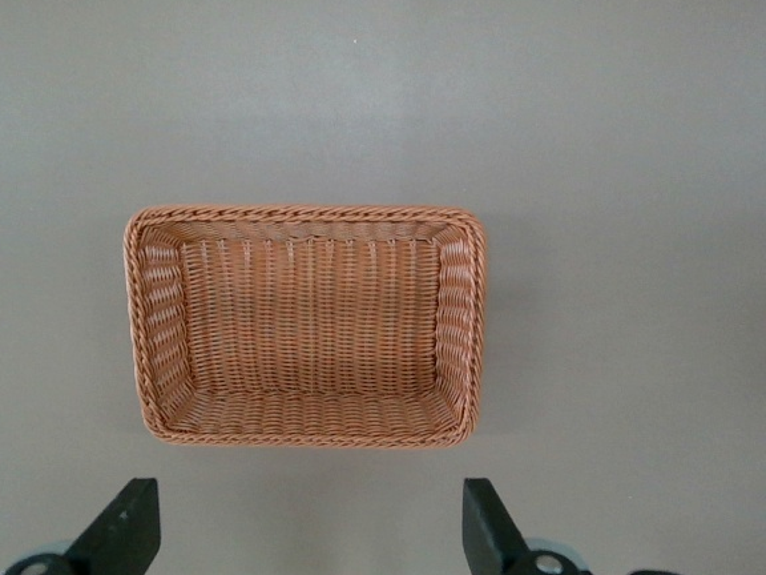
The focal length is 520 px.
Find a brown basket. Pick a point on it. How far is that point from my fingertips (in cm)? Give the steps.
Where the fingertips would meet: at (312, 489), depth: about 16.4 cm
Brown basket: at (299, 214), depth: about 47.6 cm
Ahead = object depth - fingertip depth = 47.6 - 16.4 = 31.2 cm
Right of the fingertips: about -3.1 cm
Down from the fingertips: about -13.6 cm
Total distance = sqrt(ahead^2 + right^2 + down^2) = sqrt(31.2^2 + (-3.1)^2 + (-13.6)^2) = 34.2 cm
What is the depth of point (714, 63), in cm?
49.8
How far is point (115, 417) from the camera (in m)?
0.588
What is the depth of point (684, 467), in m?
0.588
